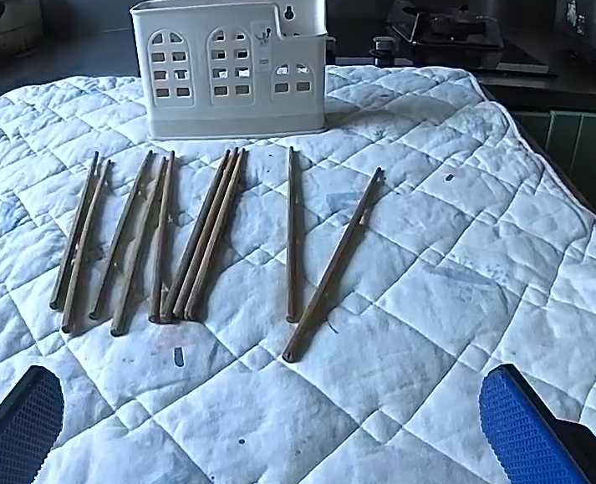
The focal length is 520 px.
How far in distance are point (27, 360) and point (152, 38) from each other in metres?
0.336

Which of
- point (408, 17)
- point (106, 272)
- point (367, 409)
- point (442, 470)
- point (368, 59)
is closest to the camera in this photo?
point (442, 470)

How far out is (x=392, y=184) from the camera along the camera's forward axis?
17.65 inches

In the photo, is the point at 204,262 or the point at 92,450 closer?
the point at 92,450

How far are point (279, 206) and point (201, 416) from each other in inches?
8.25

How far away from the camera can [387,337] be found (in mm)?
296

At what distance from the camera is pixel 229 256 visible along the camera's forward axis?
36.2 cm

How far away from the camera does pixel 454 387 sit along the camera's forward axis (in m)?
0.265

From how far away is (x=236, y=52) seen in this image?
47.9cm

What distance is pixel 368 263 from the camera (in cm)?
35.4

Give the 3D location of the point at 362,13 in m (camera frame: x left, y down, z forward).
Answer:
(-0.164, -0.557, 1.170)

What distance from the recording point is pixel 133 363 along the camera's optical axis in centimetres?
27.6

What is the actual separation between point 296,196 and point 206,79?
0.546 ft

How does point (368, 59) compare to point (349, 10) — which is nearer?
point (368, 59)

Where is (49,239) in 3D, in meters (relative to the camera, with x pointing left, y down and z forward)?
(0.195, -0.001, 0.373)

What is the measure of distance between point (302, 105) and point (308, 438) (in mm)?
365

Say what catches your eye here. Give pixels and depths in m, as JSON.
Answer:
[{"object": "white quilted cloth", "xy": [269, 452], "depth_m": 0.232}, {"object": "stove", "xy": [445, 30], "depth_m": 0.935}, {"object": "upright white plastic utensil holder", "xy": [236, 68], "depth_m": 0.486}]

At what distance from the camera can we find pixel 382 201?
1.383 feet
